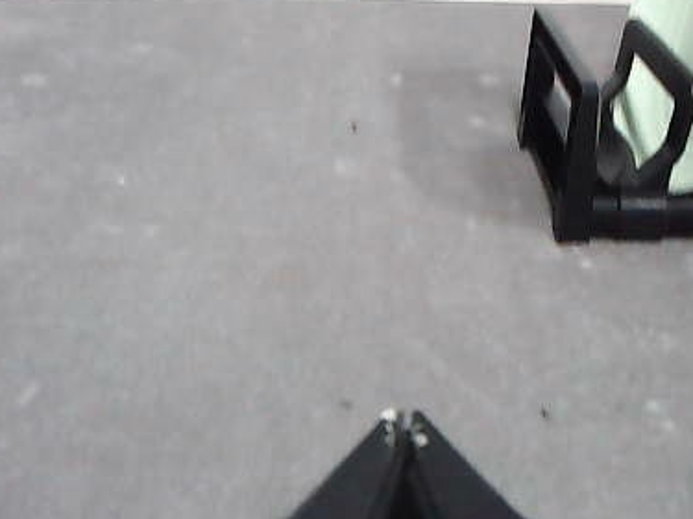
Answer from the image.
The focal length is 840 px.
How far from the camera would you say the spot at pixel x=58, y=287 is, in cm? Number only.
36.7
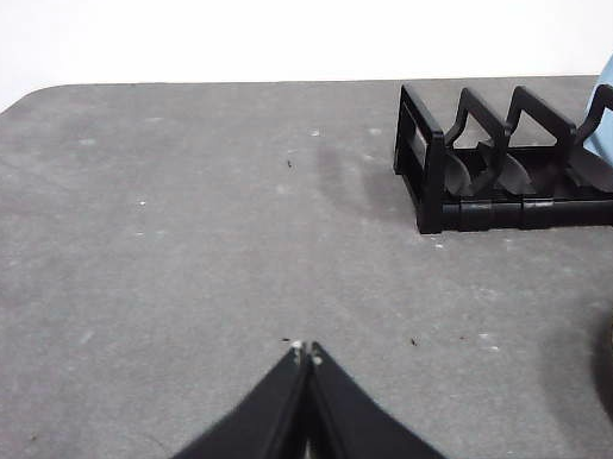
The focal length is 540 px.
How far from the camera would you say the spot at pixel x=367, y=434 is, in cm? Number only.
8.5
